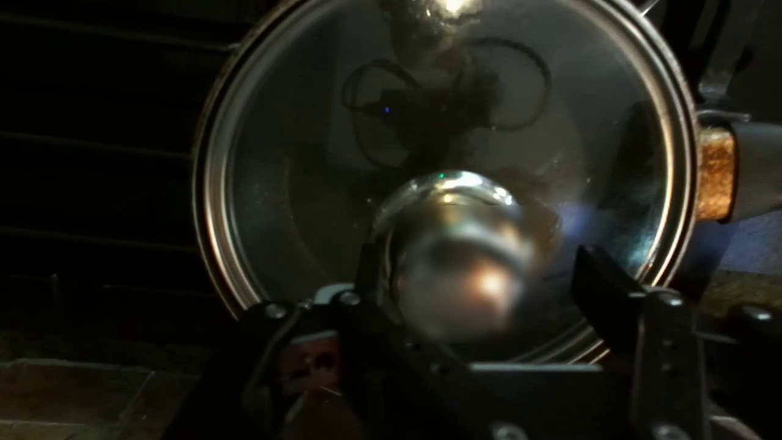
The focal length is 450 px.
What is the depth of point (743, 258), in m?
0.304
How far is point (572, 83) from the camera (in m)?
0.172
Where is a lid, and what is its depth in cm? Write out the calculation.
Position in the image: (379, 92)
Opposite edges: (197, 179), (691, 179)
Apparent span = 691 - 197 = 494 px
True span ~ 18.8 cm
Distance = focal length * true span / apparent span = 450 * 18.8 / 494 = 17.1 cm
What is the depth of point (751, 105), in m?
0.249
